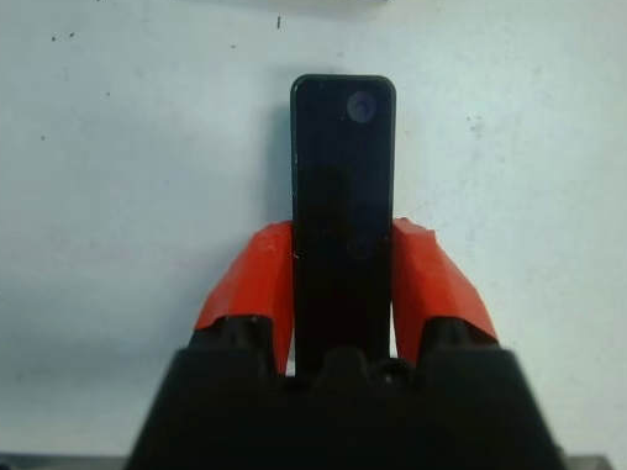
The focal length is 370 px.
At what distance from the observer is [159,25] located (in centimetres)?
11.0

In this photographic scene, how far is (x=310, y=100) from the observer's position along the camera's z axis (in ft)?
0.343

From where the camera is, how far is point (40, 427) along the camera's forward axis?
0.117m

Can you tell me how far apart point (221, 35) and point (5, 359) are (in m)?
0.116

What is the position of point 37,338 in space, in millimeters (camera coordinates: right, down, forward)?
(-83, 31, 114)

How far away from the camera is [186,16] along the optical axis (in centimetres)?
11.1

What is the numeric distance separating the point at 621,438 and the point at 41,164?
0.222 meters

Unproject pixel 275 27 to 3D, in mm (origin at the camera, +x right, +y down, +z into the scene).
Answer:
(-11, -60, 113)

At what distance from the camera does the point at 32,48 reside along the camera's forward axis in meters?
0.107

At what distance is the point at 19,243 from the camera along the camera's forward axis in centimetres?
11.1

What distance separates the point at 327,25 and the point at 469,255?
0.085 metres

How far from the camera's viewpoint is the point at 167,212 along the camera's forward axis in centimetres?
11.5

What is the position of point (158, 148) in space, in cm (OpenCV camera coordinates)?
(-4.5, -2.5, 11.3)

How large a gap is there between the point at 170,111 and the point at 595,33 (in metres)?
0.140

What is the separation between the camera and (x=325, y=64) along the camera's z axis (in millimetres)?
115

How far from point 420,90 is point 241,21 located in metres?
0.057

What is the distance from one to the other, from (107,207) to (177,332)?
0.043m

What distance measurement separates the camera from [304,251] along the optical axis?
0.110 metres
